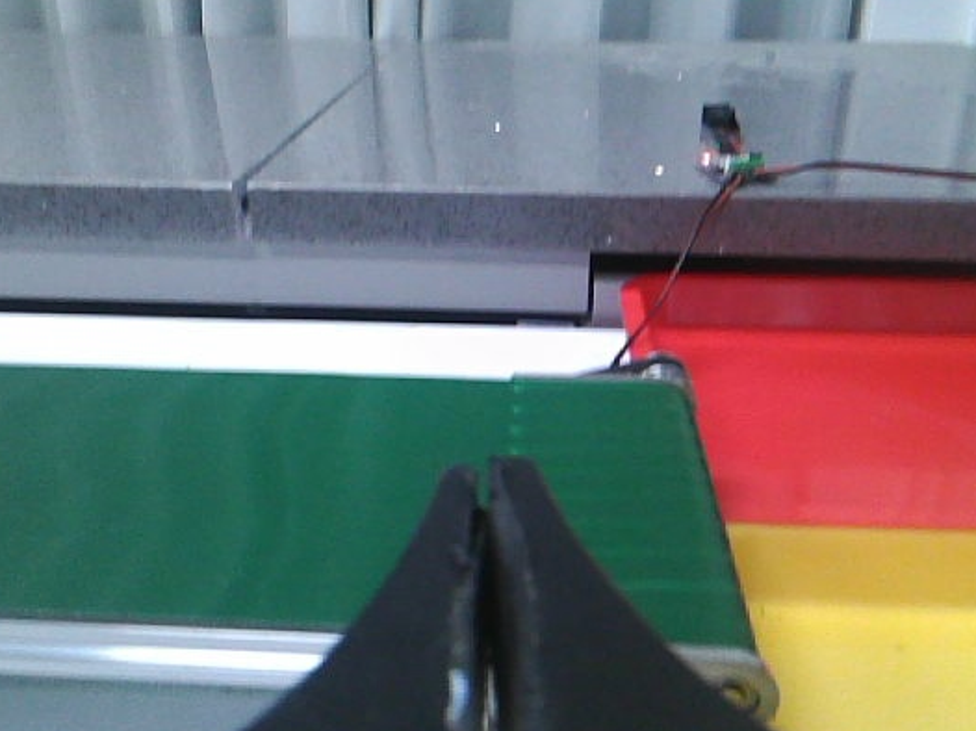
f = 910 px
### Lining up with the yellow tray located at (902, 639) — what's the left/right and up/down move for the gripper? In cm, please. Roughly is fine.
Shift it 16 centimeters right and 18 centimeters down.

### How far ahead of the fingertips is the yellow tray, measured along the gripper's pointing direction? In cm, please. Roughly is fine.
I'd say 18 centimeters.

